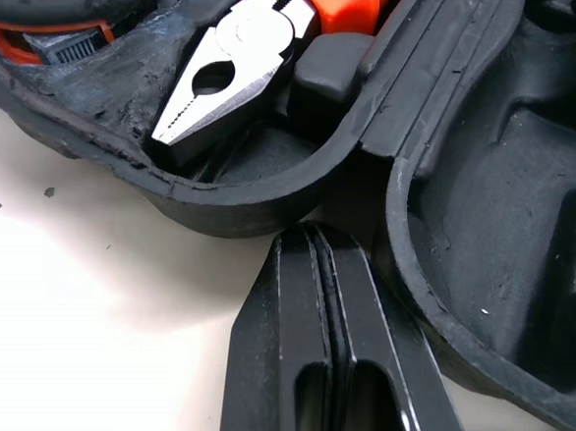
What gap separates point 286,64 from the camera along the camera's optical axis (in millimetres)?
89

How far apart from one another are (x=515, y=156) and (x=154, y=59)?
95 millimetres

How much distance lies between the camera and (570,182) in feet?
0.327

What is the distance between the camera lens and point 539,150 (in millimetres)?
105

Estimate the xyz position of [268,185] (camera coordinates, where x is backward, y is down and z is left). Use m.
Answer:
(-0.072, -0.006, 0.004)

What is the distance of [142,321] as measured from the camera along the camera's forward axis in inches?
3.72

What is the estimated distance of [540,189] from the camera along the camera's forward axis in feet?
0.326

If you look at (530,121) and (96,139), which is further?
(530,121)

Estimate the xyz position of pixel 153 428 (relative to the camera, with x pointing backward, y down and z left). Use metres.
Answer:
(-0.085, 0.047, 0.029)

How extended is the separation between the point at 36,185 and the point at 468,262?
117 millimetres

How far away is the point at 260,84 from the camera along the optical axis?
8.6 centimetres

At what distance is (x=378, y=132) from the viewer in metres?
0.077

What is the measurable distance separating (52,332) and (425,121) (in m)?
0.099

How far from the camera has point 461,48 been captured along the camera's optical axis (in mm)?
87

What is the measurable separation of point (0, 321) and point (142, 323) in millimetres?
35

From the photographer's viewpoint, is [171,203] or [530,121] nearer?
[171,203]

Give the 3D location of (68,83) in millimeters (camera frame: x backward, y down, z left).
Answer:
(-83, -28, 47)

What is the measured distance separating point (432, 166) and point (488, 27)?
4.2 centimetres

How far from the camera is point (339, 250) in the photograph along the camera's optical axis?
7.4cm

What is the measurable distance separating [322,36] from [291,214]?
4.4 cm

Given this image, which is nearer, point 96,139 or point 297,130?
point 96,139
